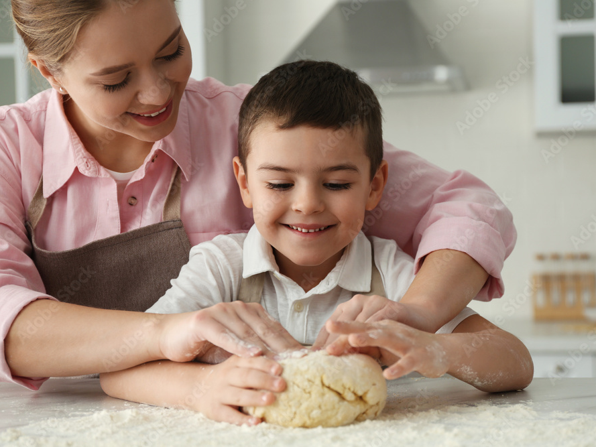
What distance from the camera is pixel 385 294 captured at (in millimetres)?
1078

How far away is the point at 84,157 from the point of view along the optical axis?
1139 mm

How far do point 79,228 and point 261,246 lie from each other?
35 centimetres

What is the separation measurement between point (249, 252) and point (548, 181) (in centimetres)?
216

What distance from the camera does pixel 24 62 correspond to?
122 centimetres

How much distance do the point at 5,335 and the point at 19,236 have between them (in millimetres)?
264

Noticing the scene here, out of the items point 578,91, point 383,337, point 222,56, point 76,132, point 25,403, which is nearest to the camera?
point 383,337

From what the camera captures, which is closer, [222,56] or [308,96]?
[308,96]

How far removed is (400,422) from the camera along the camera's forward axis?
741 millimetres

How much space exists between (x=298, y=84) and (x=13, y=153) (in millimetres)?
530

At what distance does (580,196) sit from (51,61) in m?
2.46

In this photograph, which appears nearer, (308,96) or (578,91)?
(308,96)

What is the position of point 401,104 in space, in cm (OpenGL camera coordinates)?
(50, 57, -296)

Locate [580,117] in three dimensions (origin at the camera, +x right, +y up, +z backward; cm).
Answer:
(117, 44, -254)

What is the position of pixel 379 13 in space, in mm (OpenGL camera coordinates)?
(366, 947, -2784)

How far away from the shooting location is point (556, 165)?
2813 mm

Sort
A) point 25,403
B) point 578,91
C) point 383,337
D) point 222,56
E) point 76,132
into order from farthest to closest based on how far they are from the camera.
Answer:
point 222,56 → point 578,91 → point 76,132 → point 25,403 → point 383,337

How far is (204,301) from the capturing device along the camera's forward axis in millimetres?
1026

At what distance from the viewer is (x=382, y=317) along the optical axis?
819 mm

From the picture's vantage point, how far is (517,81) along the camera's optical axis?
2.85 metres

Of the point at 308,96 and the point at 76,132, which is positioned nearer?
the point at 308,96

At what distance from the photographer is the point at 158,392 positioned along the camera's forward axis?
864 mm

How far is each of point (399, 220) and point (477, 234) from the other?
206 millimetres
